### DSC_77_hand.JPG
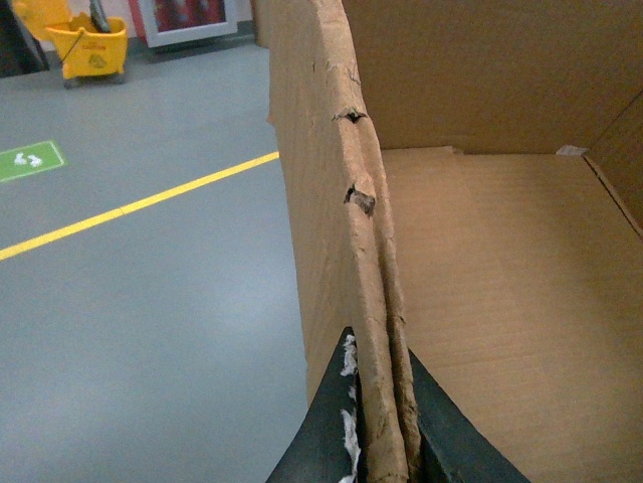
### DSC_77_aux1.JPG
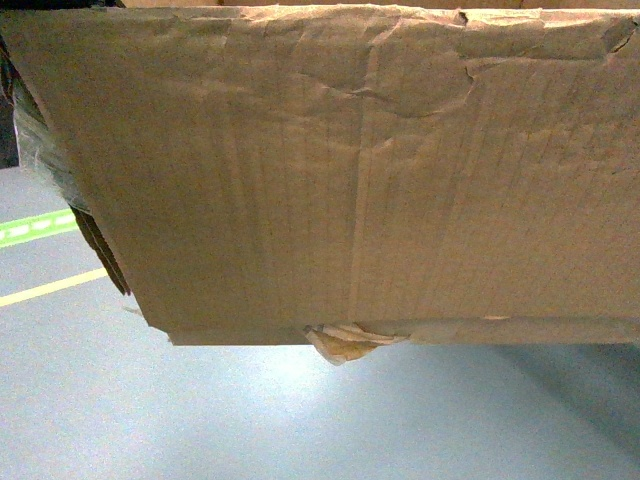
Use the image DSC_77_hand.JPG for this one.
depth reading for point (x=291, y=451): 0.061 m
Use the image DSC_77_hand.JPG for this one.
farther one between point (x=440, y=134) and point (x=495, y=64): point (x=440, y=134)
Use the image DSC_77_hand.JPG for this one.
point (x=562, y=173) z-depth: 0.379 m
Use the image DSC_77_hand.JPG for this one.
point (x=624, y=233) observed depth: 0.346 m
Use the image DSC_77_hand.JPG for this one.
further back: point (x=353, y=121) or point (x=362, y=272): point (x=353, y=121)
